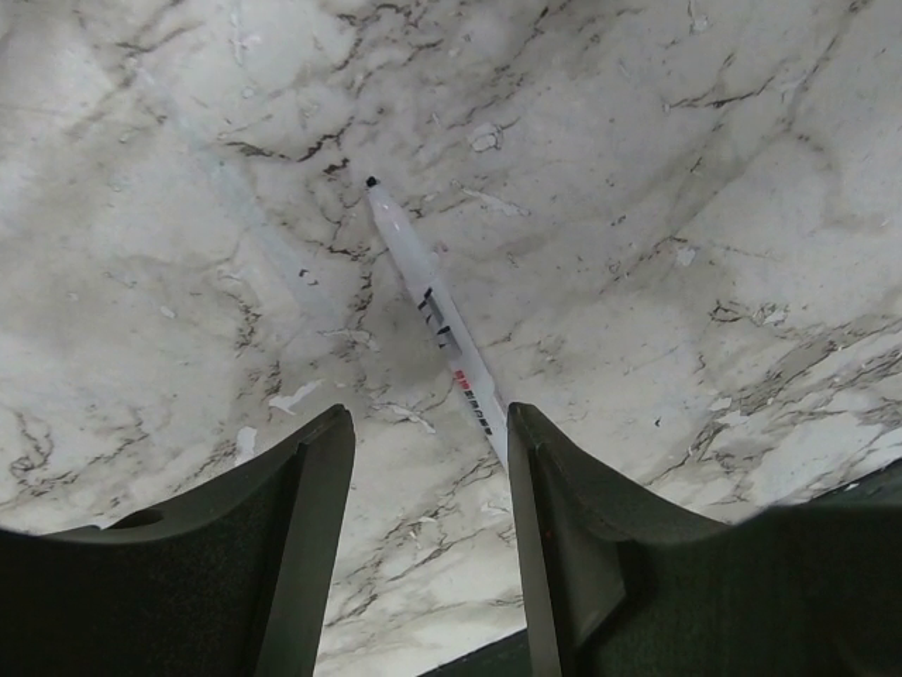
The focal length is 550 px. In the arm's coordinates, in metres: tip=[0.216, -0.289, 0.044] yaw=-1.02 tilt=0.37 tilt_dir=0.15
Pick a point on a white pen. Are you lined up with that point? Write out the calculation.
White pen: pixel (417, 267)
Going straight down, the gripper lands at: (418, 357)
Error right in the picture ≈ 0.000 m
Error up in the picture ≈ 0.031 m
Picture right, in the arm's axes = (cos(yaw), sin(yaw)) = (cos(-1.02), sin(-1.02)) = (0.523, -0.852)
Picture up, in the arm's axes = (-sin(yaw), cos(yaw)) = (0.852, 0.523)
Move = error right × picture right + error up × picture up = 0.000 × (0.523, -0.852) + 0.031 × (0.852, 0.523) = (0.026, 0.016) m
Target = tip + move = (0.216, -0.289) + (0.026, 0.016) = (0.242, -0.273) m
Distance to move = √(0.026² + 0.016²) = 0.031 m
Lined up (within 0.02 m)? 0.031 ≥ 0.02, so no
